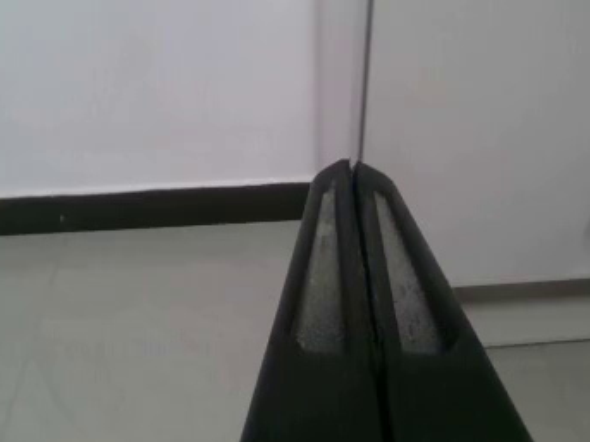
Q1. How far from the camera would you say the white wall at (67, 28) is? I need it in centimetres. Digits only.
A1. 69.9

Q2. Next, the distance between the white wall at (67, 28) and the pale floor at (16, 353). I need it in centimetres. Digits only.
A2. 43.9

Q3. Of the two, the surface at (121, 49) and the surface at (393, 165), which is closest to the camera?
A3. surface at (393, 165)

